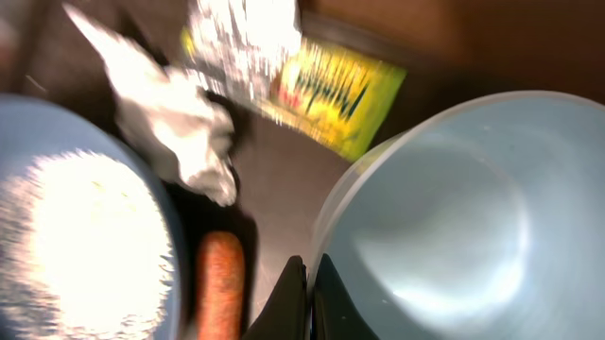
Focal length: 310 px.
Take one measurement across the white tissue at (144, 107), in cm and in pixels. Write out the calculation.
True size ≈ 5.4 cm
Opposite edges: (122, 133), (179, 69)
Size in pixels = √((179 − 122)² + (133 − 69)²) = 86 px
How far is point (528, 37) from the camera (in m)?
0.18
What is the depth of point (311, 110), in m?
0.18
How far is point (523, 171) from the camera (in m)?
0.12
